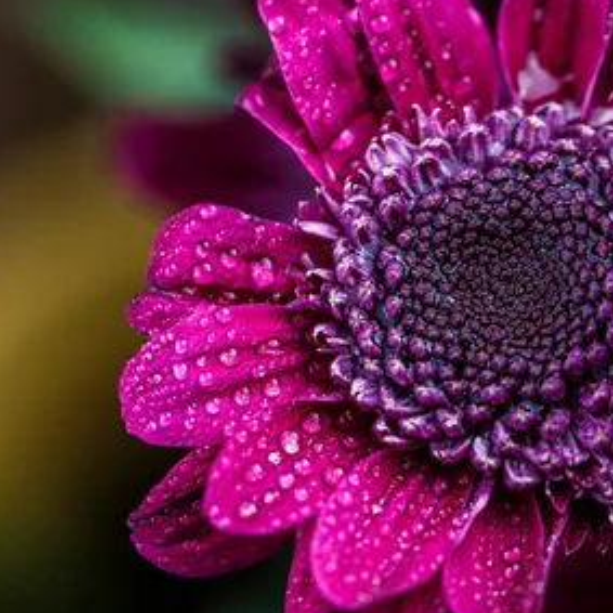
Let me know the depth of the cluster of tiny florets near (514, 300). No need to be exact. Write numbers in words.
fourteen centimetres
how far the green leaf near (126, 42) from the cluster of tiny florets near (514, 300)
No need to be exact. Write numbers in words.
eight centimetres
Estimate how far from the lens the spot at pixel (198, 280) is. No need to be exact. Write numbers in words.
thirteen centimetres
I'd like the distance from the camera to the green leaf near (126, 42). No need to be exact. Write numbers in words.
twenty-one centimetres
